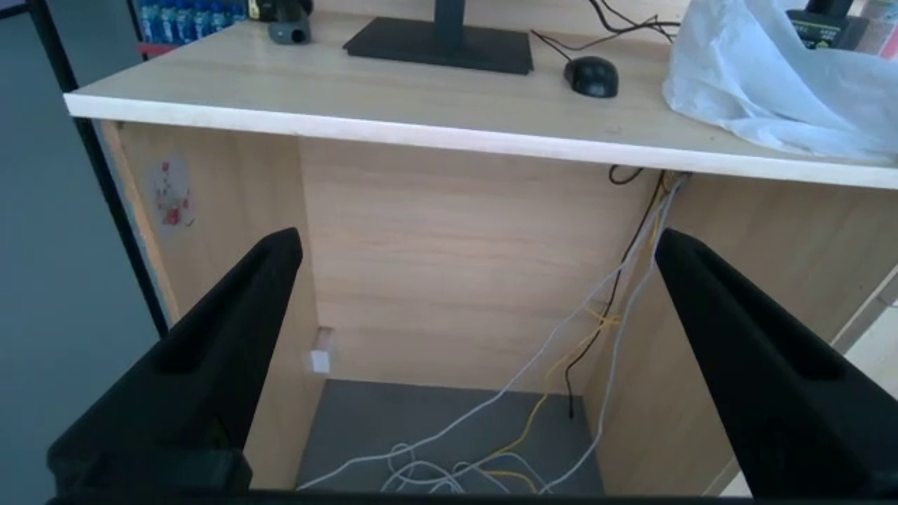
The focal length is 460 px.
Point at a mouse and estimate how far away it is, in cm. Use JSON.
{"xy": [591, 72], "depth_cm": 46.3}
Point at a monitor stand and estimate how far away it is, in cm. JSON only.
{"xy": [444, 42], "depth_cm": 55.9}
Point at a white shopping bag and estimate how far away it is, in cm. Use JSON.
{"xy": [806, 100], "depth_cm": 36.5}
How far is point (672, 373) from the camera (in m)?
0.817
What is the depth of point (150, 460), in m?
0.064
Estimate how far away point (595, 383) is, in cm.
113.5
